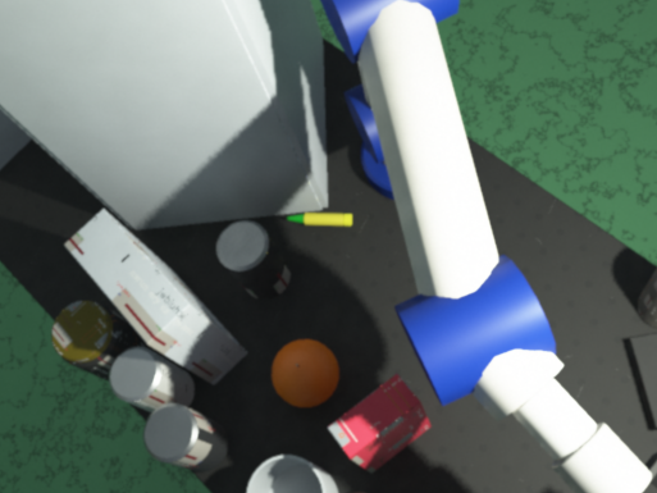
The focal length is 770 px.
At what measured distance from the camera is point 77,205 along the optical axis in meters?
1.139

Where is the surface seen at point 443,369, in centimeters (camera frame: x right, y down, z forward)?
(9.3, 9.9, 62.1)

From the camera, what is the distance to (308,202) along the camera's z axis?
1037 mm

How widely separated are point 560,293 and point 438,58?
405mm

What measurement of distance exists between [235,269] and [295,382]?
0.152 metres

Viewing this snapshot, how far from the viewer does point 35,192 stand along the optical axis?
116.2 cm

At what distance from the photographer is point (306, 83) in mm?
986

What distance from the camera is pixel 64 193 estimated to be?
115.1cm

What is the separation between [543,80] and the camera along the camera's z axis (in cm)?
209.0

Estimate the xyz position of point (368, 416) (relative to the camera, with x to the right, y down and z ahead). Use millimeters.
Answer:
(40, 173, 778)

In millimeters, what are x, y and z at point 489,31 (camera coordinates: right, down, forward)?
(449, -600, 2178)

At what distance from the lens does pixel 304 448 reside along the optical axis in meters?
0.945

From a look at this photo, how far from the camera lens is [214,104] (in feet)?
2.648

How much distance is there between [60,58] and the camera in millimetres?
725
